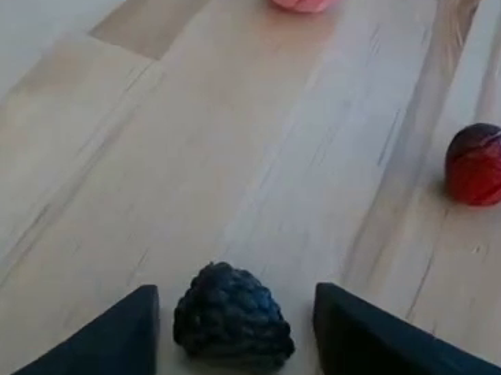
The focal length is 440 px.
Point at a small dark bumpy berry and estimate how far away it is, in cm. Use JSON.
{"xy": [229, 323], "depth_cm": 9.6}
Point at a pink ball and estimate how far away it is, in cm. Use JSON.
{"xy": [305, 0], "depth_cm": 15.5}
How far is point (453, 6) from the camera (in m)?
0.169
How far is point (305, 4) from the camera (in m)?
0.157
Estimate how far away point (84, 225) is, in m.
0.123
